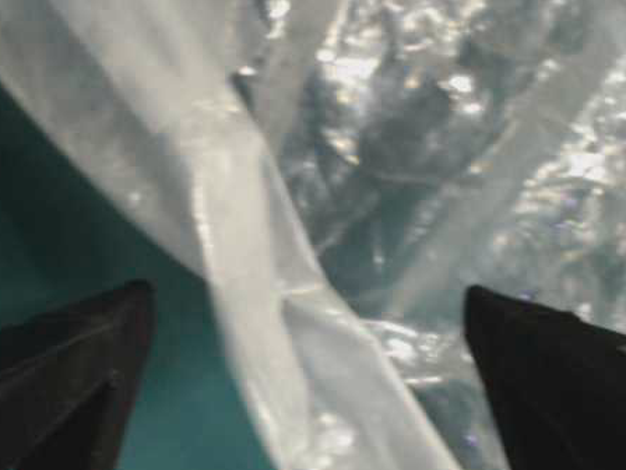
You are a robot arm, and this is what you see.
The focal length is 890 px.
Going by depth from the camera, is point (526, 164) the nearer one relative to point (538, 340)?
No
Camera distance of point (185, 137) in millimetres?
174 mm
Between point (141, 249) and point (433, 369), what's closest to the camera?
Point (141, 249)
